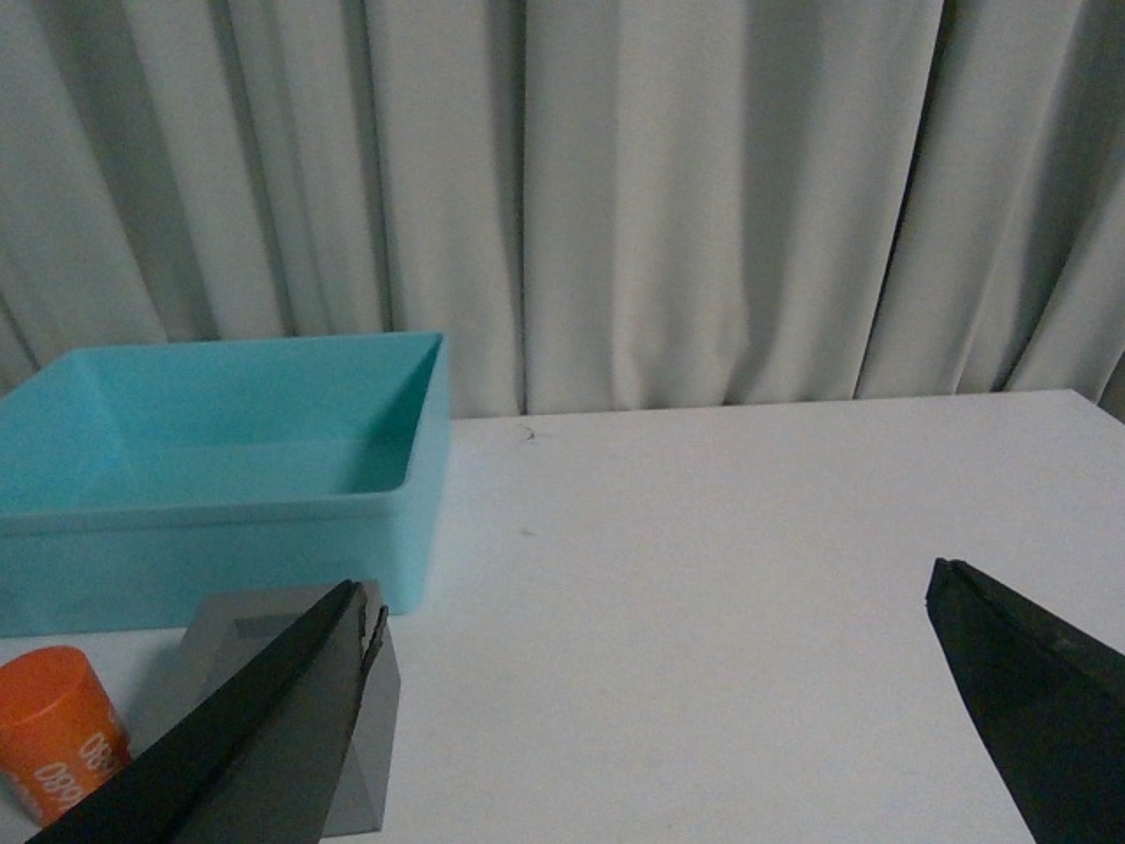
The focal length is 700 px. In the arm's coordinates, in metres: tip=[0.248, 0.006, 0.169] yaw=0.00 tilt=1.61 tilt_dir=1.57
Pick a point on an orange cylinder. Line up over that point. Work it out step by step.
Orange cylinder: at (64, 742)
Going straight down, the gripper lands: below the picture
Gap right in the picture ~ -0.240 m
Gap up in the picture ~ 0.133 m
Picture right, in the arm's axes = (cos(yaw), sin(yaw)) = (cos(0.00), sin(0.00)) = (1.000, 0.000)
Picture up, in the arm's axes = (-sin(yaw), cos(yaw)) = (0.000, 1.000)
Move = gap right * picture right + gap up * picture up = -0.240 * (1.000, 0.000) + 0.133 * (0.000, 1.000) = (-0.240, 0.133) m
New position = tip + move = (0.248, 0.006) + (-0.240, 0.133) = (0.008, 0.139) m
Length of the move = sqrt((-0.240)**2 + 0.133**2) = 0.274 m
Lined up before the move (within 0.02 m)? 0.274 >= 0.02, so no
